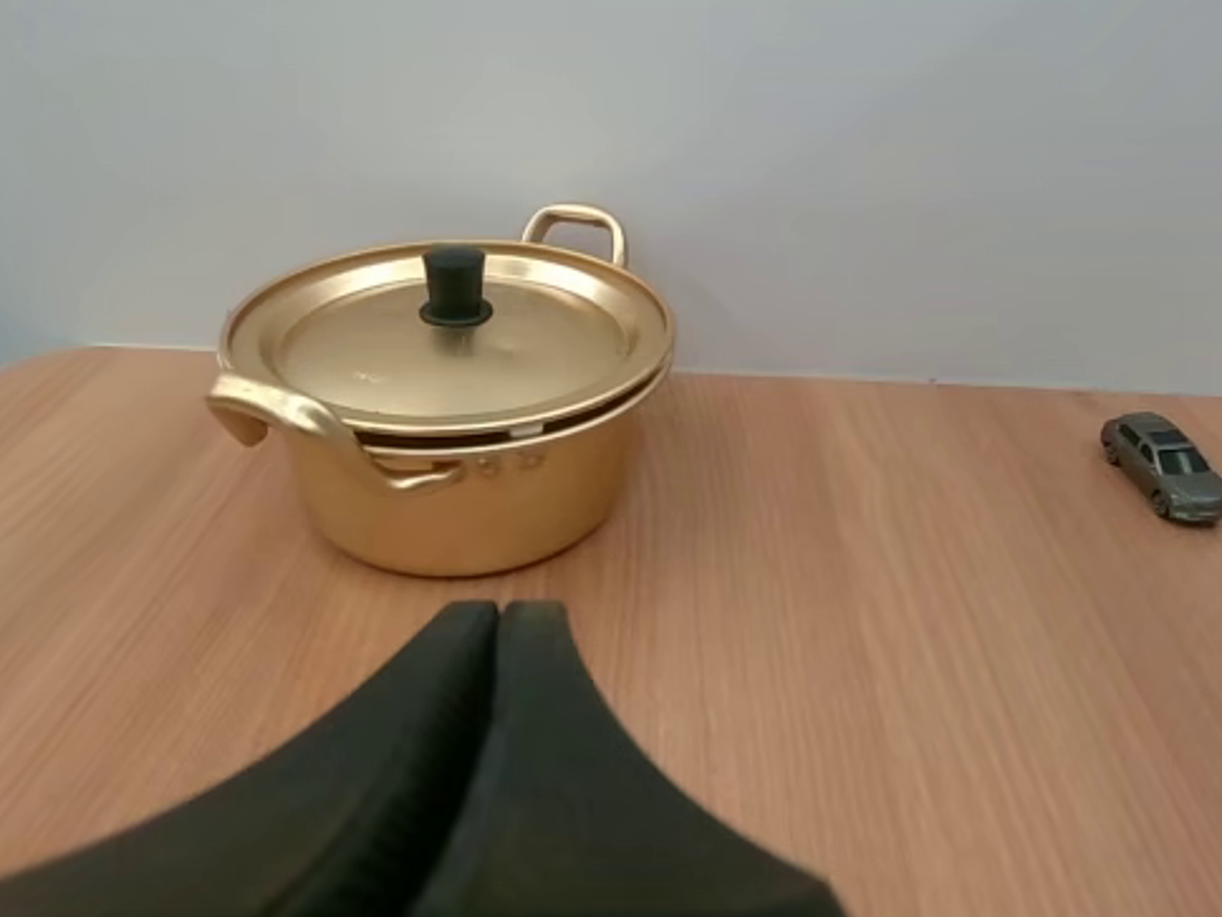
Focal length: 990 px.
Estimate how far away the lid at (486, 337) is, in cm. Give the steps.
True span ~ 16.4 cm
Edge pixels: (222, 346), (672, 332)
Span in pixels = sqrt((672 - 222)**2 + (346 - 332)**2) = 450 px
Depth = focal length * true span / span in pixels = 990 * 16.4 / 450 = 36.1 cm
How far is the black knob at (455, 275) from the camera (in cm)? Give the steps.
True span ~ 3.0 cm
Edge pixels: (455, 246), (455, 327)
Span in pixels = 327 - 246 = 81 px
Depth = focal length * true span / span in pixels = 990 * 3.0 / 81 = 36.7 cm
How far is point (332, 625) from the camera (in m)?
0.34
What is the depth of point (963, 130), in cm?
43.8
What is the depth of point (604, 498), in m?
0.38
